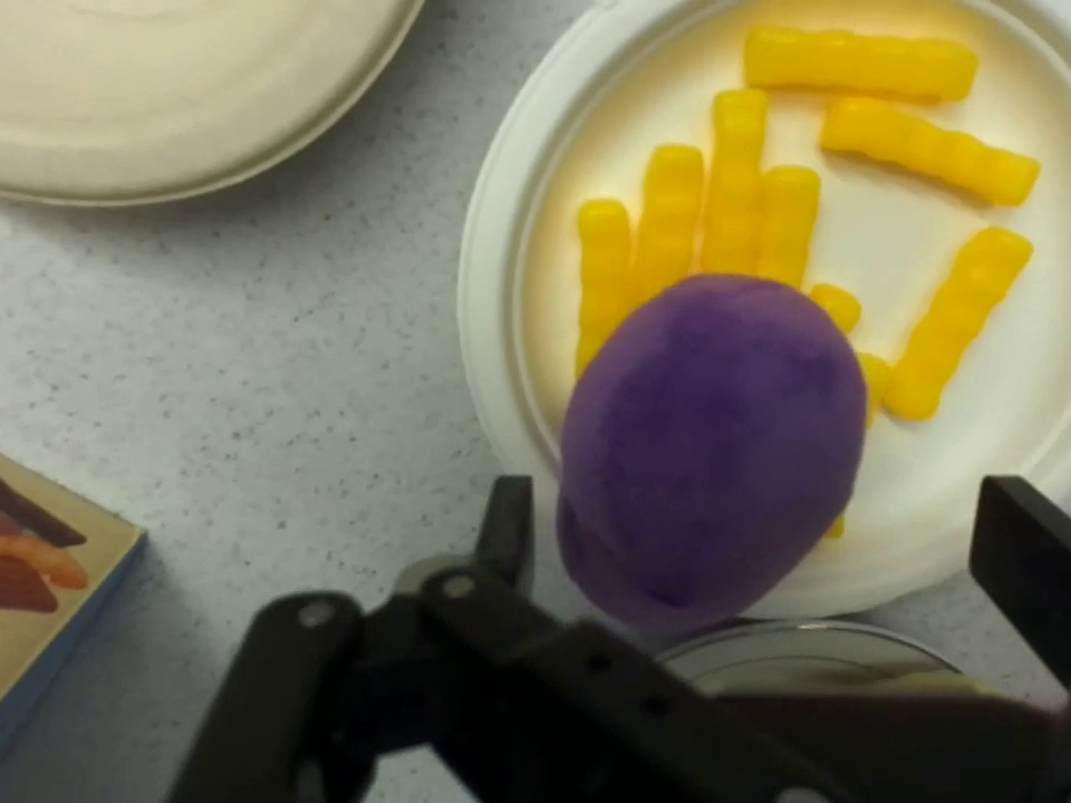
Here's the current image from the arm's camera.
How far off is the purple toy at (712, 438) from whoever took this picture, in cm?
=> Around 14.6 centimetres.
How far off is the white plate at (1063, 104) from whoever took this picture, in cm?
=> Around 18.8 centimetres.
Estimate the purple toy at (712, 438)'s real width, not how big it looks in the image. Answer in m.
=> It measures about 0.076 metres.
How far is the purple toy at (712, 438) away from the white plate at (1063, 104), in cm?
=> Approximately 12.3 centimetres.
